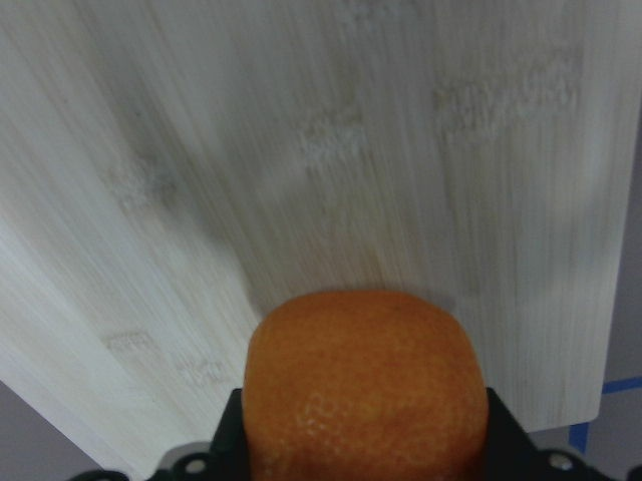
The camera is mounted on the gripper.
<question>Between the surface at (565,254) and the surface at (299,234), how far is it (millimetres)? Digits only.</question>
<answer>89</answer>
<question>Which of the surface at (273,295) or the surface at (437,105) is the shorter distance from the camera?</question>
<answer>surface at (437,105)</answer>
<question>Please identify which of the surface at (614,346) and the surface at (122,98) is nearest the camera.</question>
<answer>surface at (122,98)</answer>
